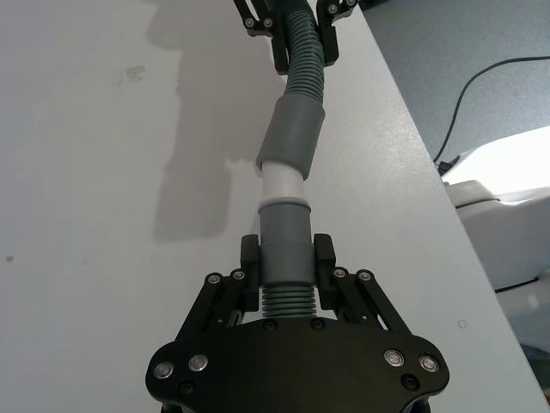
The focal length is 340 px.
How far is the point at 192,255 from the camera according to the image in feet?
0.65

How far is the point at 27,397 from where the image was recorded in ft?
0.56

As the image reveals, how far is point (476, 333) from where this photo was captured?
0.18m

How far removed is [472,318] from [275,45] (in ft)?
0.59

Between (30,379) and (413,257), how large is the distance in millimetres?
219

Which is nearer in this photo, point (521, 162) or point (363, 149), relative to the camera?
point (363, 149)

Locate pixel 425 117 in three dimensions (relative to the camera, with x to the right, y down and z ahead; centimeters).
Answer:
(48.2, -28.6, 106.9)

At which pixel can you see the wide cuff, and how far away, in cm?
(292, 132), 15.8 cm

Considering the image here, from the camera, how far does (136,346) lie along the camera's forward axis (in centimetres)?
18.0

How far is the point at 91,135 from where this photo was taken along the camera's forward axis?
23.0 cm

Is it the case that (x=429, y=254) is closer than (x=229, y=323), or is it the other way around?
(x=229, y=323)

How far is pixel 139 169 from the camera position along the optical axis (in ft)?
0.72

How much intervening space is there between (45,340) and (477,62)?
4.459ft

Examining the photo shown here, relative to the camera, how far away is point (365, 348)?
0.10 m

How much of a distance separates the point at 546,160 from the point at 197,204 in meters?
0.61

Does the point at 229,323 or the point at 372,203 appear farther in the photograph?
the point at 372,203

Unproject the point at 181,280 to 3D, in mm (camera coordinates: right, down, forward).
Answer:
(-53, 42, 193)

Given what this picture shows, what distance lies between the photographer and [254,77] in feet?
0.78
